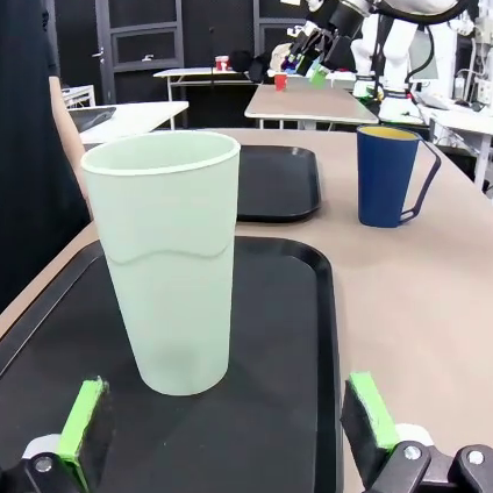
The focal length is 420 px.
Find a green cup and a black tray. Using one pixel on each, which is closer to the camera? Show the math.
Green cup: pixel (162, 187), depth ≈ 18.7 cm
Black tray: pixel (240, 455), depth ≈ 23.4 cm
Compare the depths: 18.7 < 23.4
Closer: green cup
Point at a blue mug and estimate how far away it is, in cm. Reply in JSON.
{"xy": [386, 150], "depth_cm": 44.5}
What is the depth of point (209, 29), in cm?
412.1
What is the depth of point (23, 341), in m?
0.324
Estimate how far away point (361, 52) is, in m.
2.297
